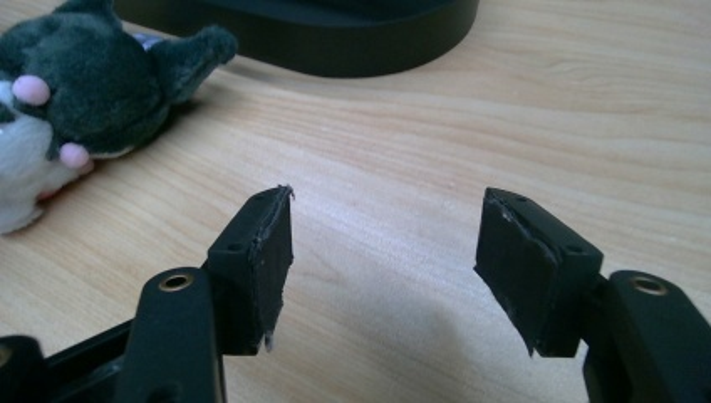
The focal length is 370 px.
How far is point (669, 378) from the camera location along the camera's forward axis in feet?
0.156

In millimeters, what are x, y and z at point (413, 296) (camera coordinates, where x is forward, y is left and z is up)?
(129, -21, -34)

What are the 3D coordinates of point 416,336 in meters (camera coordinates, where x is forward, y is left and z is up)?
(0.121, -0.021, -0.045)

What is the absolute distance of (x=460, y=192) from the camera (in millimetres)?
151

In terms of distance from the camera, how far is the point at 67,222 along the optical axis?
0.154m

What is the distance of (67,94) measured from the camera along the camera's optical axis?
14.0 centimetres

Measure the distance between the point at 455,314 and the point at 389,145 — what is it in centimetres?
8.0

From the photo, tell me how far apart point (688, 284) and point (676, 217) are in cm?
2.8

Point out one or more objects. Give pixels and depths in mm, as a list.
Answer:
- toy (76, 93): 140 mm

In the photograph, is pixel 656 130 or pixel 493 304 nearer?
pixel 493 304

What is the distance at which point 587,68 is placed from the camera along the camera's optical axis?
0.622ft

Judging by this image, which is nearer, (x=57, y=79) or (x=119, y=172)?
(x=57, y=79)

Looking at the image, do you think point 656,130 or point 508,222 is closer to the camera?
point 508,222

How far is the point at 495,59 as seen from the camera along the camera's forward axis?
197 millimetres

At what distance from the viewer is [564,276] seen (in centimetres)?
6.9

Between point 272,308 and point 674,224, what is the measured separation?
153 mm

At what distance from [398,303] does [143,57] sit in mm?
148

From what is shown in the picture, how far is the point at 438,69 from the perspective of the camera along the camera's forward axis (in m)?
0.195
